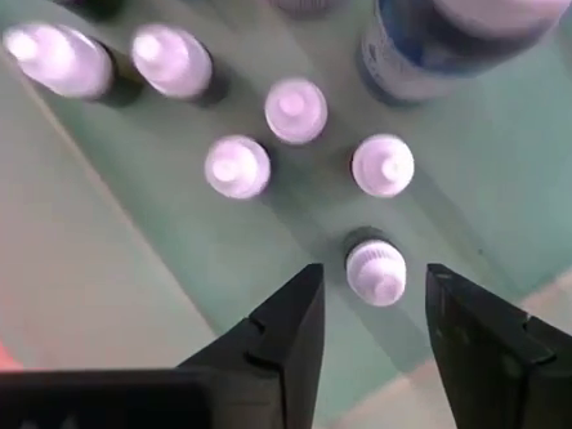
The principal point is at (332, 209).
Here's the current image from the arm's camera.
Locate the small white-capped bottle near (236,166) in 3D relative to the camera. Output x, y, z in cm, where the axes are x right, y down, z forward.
(-2.8, -1.2, 11.3)

